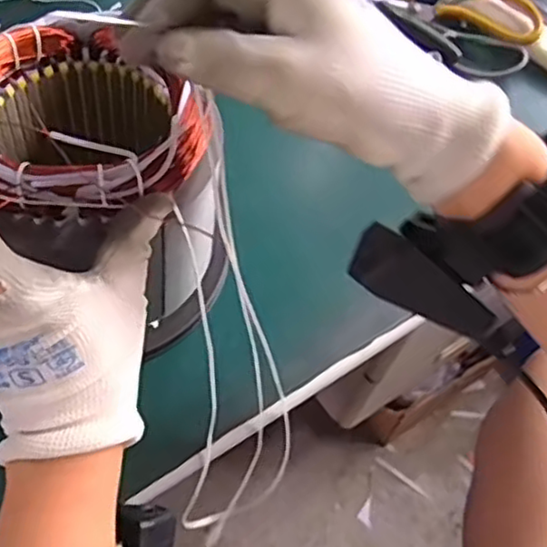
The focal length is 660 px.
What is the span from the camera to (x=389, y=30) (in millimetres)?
257

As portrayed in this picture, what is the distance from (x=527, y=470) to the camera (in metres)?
0.662

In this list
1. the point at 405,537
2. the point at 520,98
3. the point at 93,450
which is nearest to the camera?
the point at 93,450

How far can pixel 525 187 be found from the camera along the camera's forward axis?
0.278 meters

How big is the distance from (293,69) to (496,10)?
0.521 metres

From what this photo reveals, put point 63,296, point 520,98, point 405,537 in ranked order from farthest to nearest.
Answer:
point 405,537, point 520,98, point 63,296

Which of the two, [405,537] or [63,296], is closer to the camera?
[63,296]

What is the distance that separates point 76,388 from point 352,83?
6.48 inches

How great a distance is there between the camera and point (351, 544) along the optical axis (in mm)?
1162

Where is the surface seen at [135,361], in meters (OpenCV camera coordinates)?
(-0.064, 0.040, 0.306)

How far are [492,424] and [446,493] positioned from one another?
600 mm

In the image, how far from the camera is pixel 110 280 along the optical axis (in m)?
0.292

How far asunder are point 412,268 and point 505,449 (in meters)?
0.433

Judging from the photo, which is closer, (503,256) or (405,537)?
(503,256)

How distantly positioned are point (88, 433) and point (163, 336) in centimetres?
15.2

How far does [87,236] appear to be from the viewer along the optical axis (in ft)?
1.062

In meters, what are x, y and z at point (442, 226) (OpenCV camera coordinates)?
(0.076, -0.023, 0.310)

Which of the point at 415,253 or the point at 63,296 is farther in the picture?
the point at 415,253

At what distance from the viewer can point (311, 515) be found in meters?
1.167

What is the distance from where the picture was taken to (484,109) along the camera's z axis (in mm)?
259

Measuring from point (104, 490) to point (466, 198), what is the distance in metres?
0.201

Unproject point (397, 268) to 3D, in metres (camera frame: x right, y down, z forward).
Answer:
(0.055, -0.003, 0.307)

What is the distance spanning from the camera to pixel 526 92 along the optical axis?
660mm
